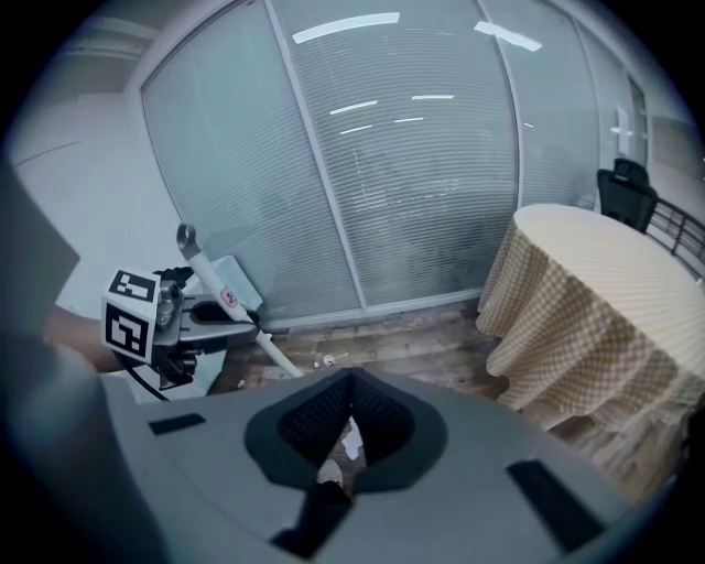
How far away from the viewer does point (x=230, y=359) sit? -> Point (x=230, y=359) lies at roughly 123.8 centimeters from the camera.
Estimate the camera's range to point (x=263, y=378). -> Point (x=263, y=378) lies at roughly 104.3 centimeters from the camera.
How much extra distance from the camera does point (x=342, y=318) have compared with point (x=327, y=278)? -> The depth of point (x=342, y=318) exceeds that of point (x=327, y=278) by 19.4 centimeters.
